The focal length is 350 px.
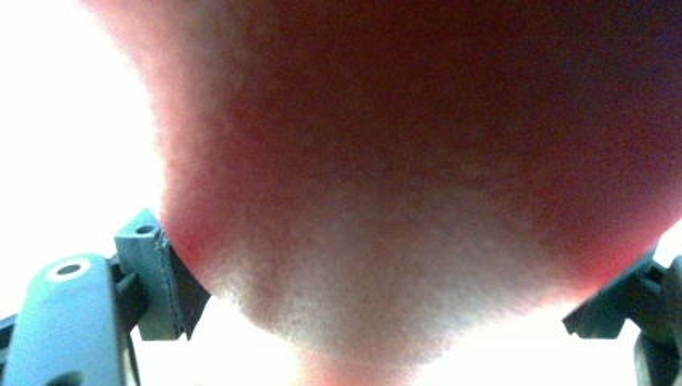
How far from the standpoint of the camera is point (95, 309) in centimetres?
5.7

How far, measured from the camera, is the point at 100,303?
58 mm

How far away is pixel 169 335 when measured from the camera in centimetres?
7.8

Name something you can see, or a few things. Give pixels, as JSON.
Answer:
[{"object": "blurred red cup", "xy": [419, 185]}]

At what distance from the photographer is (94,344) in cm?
5.1

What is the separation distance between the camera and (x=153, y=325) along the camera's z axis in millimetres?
77

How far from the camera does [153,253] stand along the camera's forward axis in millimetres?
71

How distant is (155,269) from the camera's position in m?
0.072
